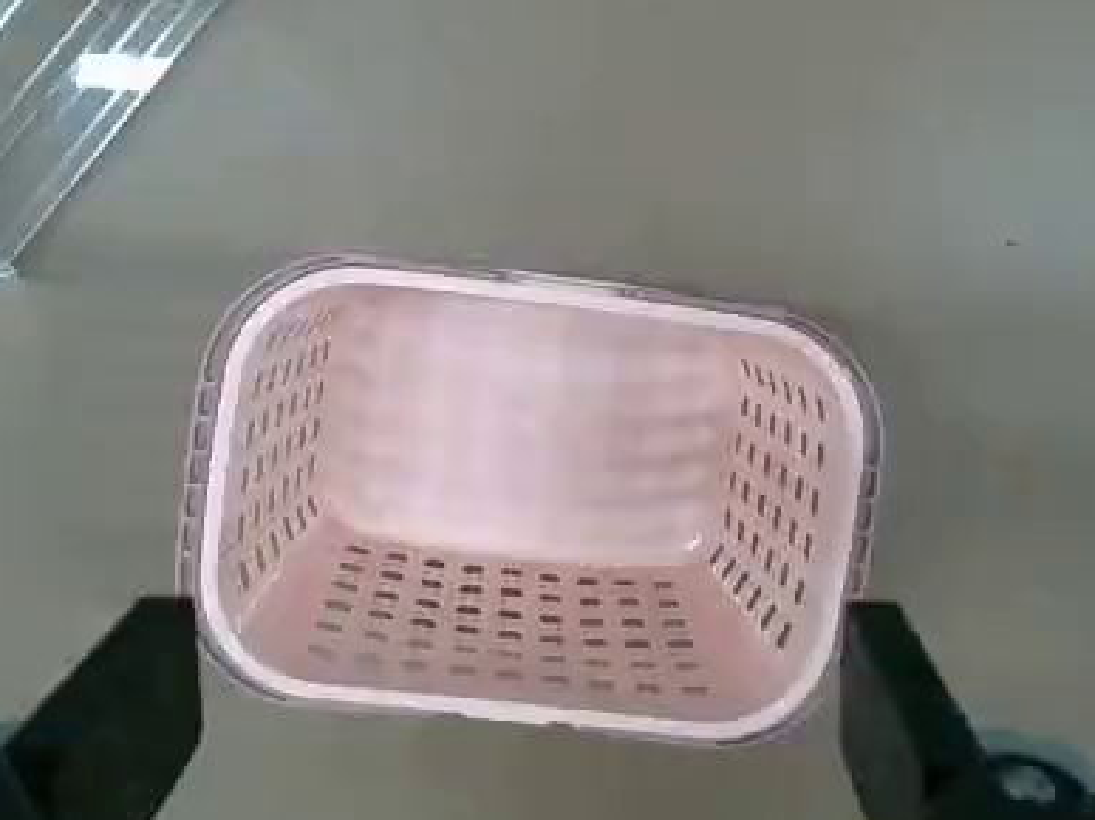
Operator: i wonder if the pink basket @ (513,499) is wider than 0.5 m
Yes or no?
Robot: No.
